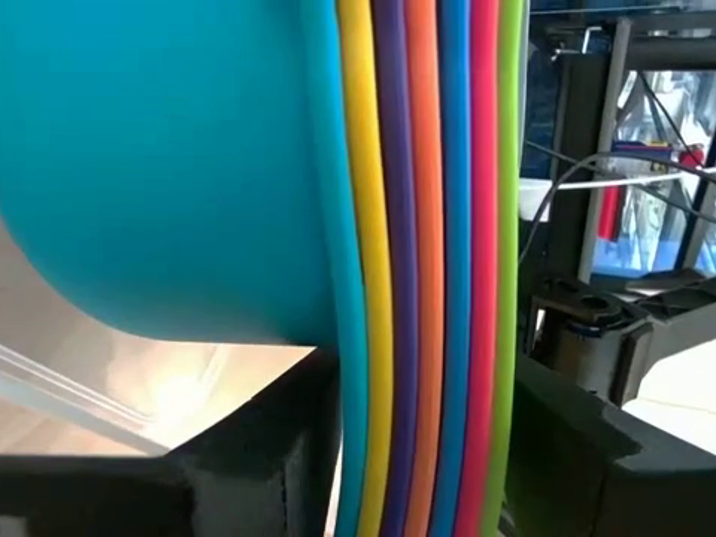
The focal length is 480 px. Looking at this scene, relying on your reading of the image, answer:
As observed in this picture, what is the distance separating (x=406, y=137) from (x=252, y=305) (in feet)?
0.126

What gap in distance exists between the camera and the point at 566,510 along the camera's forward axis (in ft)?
0.220

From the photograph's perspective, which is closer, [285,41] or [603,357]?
[285,41]

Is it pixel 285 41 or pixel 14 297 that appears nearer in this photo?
pixel 285 41

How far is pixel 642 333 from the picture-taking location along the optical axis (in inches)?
13.38

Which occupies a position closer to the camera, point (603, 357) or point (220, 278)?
point (220, 278)

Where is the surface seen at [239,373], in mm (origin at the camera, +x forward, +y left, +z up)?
(192, 47, -42)

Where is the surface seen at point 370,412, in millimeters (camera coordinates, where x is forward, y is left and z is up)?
(75, -2, -23)

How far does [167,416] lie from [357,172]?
0.124m

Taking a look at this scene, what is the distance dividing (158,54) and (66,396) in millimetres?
92

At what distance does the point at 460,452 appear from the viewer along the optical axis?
7.8 cm

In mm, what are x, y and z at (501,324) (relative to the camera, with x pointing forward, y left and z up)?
(75, -22, -9)

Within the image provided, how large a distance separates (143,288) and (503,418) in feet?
0.213

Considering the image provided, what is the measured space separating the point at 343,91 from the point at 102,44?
38 mm

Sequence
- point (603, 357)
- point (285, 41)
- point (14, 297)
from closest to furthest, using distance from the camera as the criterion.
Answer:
point (285, 41) → point (14, 297) → point (603, 357)

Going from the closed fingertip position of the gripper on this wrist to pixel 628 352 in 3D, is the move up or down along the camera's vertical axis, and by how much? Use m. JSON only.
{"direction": "down", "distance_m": 0.040}

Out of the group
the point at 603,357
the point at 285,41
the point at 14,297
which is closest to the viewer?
the point at 285,41

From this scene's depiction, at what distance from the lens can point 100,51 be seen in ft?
0.237

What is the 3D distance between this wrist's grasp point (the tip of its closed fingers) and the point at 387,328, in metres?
0.039

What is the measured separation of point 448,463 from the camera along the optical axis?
0.078 m

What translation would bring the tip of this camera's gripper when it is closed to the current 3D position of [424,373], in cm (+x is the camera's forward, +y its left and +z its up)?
(-3.4, 0.1, 0.4)

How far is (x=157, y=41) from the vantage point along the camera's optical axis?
7.0 cm

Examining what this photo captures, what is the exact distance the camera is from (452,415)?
76mm

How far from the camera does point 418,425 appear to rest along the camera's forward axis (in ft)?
0.250

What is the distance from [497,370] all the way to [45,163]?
8.0 centimetres

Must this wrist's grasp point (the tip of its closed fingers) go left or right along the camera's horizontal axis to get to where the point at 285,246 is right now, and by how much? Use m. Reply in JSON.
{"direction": "left", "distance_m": 0.023}

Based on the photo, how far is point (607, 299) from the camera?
1.173ft
